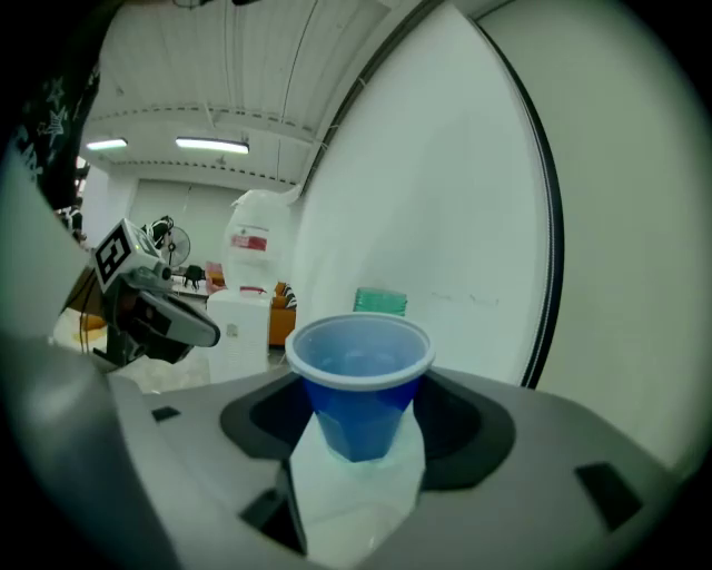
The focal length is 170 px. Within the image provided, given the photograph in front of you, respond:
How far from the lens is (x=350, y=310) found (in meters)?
0.556

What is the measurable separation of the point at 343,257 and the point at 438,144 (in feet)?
1.676

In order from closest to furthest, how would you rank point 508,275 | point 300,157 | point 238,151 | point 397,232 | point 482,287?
1. point 508,275
2. point 482,287
3. point 397,232
4. point 238,151
5. point 300,157

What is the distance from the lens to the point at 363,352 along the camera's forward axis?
11.9 cm

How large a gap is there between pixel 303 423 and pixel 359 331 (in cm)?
7.4

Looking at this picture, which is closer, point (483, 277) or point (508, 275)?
point (508, 275)

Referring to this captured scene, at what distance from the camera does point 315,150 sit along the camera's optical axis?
2038 mm

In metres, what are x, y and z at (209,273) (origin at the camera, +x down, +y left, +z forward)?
(-0.176, 2.964, 2.676)

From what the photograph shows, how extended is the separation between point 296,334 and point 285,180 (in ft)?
14.411

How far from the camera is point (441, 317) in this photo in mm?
249

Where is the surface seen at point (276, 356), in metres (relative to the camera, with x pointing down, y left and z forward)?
(0.827, 0.921, 1.664)

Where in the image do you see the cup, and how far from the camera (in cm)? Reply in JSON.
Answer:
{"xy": [359, 383], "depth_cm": 6.7}

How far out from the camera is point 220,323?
59.9 centimetres

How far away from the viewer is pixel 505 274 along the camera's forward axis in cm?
16.8

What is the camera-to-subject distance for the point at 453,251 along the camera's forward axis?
9.59 inches

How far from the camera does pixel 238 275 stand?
26.05 inches

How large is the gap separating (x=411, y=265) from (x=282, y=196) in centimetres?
69.3

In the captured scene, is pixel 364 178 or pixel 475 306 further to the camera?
pixel 364 178
